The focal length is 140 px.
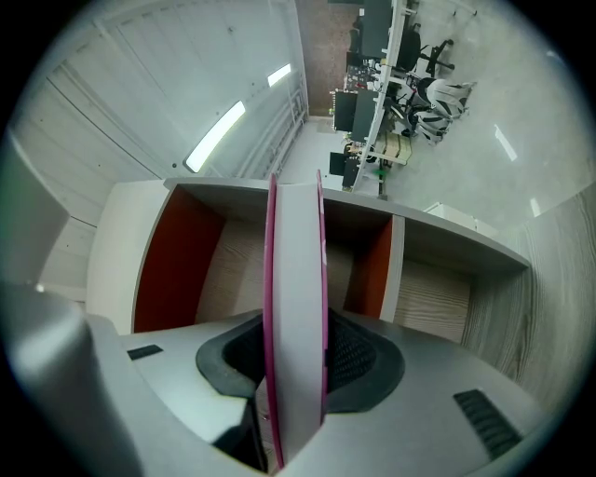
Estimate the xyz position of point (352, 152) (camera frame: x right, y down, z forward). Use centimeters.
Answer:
(93.5, -157.8, 220.4)

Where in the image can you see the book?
(294, 271)

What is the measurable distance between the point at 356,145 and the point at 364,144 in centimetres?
17.5

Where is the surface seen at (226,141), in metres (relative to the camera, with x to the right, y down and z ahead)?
(-1.169, -1.570, 1.810)

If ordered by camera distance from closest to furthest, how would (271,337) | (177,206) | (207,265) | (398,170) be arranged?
(271,337) → (177,206) → (207,265) → (398,170)

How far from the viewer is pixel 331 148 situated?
364.0 centimetres

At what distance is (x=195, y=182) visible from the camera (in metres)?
0.149

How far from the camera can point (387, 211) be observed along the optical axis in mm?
109

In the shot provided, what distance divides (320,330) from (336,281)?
0.527 feet

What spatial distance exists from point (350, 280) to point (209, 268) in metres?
0.270

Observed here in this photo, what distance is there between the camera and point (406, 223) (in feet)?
0.373

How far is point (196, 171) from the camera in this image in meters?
1.170

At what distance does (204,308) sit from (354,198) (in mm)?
320

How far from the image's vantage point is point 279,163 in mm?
3461

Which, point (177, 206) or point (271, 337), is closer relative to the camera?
point (271, 337)

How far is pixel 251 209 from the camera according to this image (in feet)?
0.620

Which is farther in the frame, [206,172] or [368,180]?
[368,180]

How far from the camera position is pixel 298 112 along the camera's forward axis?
3.539 meters
